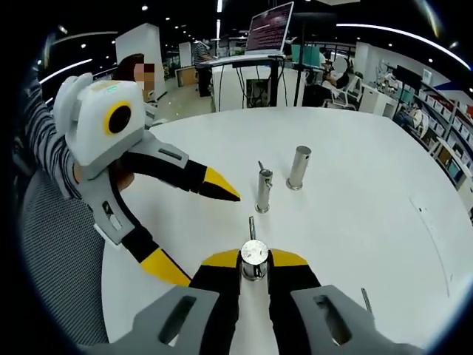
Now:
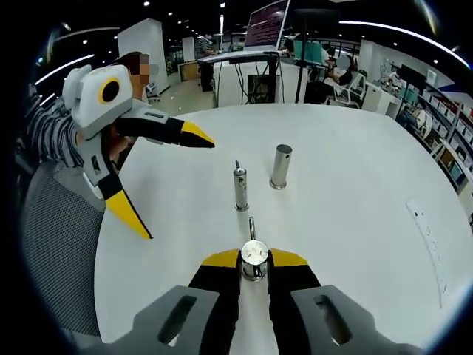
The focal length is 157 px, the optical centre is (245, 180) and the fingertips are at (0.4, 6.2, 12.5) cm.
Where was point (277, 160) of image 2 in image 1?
[296, 161]
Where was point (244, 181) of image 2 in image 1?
[270, 181]
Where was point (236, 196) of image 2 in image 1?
[258, 197]
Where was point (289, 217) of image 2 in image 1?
[308, 216]
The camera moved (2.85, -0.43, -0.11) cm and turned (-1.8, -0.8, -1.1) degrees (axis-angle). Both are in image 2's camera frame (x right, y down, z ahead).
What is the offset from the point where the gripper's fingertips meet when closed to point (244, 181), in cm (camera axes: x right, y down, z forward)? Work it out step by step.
Same point in image 1: (270, 181)
Lens distortion: small
Without the rotation = (270, 181) rotated by (1.8, 0.8, 1.1) degrees = (272, 177)
Parallax in x = 272 − 244 = 28 px
Pixels from centre = 272 − 245 = 27 px
Depth = (focal length × move right − pixels from centre × move ahead) / parallax = (157 × 2.85 − 27 × (-0.11)) / 28 = (447.45 − (-2.97)) / 28 = 450.42 / 28 = 16.1 cm
Right of the camera = (x − centre x) × depth / focal length = (244 − 245) × 16.1 / 157 = -0.1 cm
Down from the camera = (y − centre y) × depth / focal length = (181 − 180) × 16.1 / 157 = 0.1 cm
From the fingertips = (right, down, depth) − fingertips = (-0.1, 0.1, 16.1) − (0.4, 6.2, 12.5) = (-0.5, -6.1, 3.6) cm
Would closing now pinch that exact spot? no
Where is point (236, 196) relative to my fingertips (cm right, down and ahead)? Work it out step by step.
Same point in image 1: (258, 197)
Lens distortion: small
Without the rotation = (258, 197) rotated by (1.8, 0.8, 1.1) degrees = (260, 192)
Parallax in x = 260 − 236 = 24 px
Pixels from centre = 260 − 245 = 15 px
Depth = (focal length × move right − pixels from centre × move ahead) / parallax = (157 × 2.85 − 15 × (-0.11)) / 24 = (447.45 − (-1.65)) / 24 = 449.1 / 24 = 18.7 cm
Right of the camera = (x − centre x) × depth / focal length = (236 − 245) × 18.7 / 157 = -1.1 cm
Down from the camera = (y − centre y) × depth / focal length = (196 − 180) × 18.7 / 157 = 1.9 cm
From the fingertips = (right, down, depth) − fingertips = (-1.1, 1.9, 18.7) − (0.4, 6.2, 12.5) = (-1.5, -4.3, 6.2) cm
Would closing now pinch that exact spot? no
